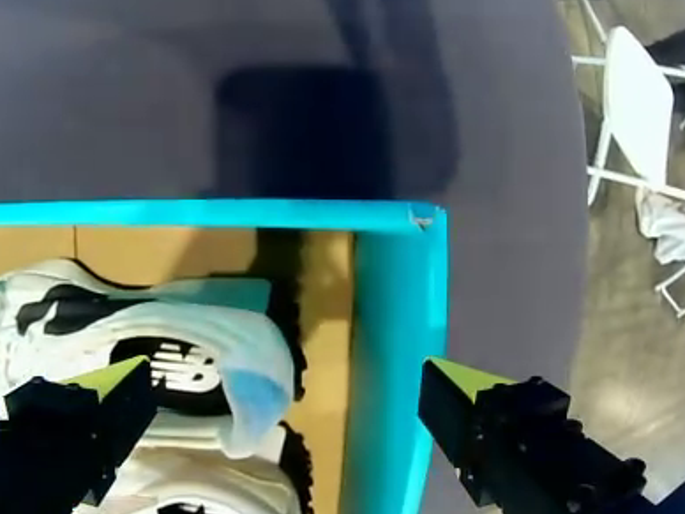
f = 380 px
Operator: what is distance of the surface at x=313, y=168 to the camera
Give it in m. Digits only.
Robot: 0.260
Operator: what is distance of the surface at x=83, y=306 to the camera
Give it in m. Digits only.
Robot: 0.178
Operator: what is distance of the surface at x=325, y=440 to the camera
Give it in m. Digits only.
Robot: 0.278
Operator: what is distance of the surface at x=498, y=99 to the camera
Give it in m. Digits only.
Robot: 0.279
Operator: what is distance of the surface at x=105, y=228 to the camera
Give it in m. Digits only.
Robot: 0.233
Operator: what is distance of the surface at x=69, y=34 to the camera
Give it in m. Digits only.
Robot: 0.212
